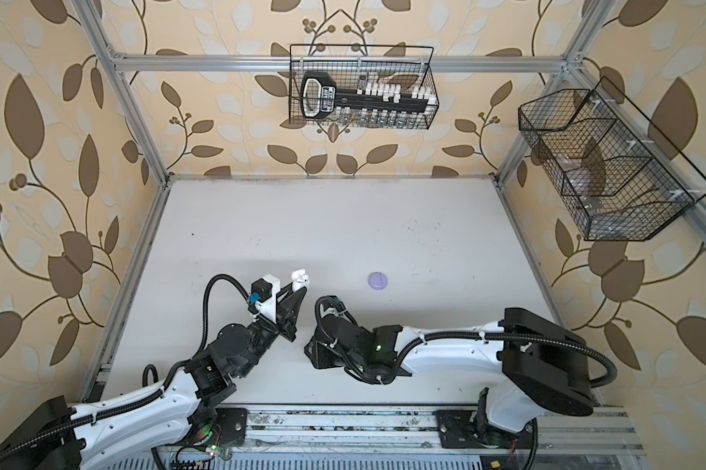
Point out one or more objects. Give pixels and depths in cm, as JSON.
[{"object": "purple round charging case", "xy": [378, 281], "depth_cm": 96.4}, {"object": "aluminium base rail", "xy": [269, 430], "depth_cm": 76.3}]
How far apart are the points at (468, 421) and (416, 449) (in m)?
0.129
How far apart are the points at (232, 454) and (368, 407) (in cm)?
29.8
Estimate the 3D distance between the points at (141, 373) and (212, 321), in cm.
20.0
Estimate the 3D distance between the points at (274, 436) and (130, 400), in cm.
35.5
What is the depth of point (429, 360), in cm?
53.7
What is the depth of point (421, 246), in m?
1.053
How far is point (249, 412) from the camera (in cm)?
78.9
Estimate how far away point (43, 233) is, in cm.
73.0
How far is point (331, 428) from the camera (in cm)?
76.2
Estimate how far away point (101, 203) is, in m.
0.937
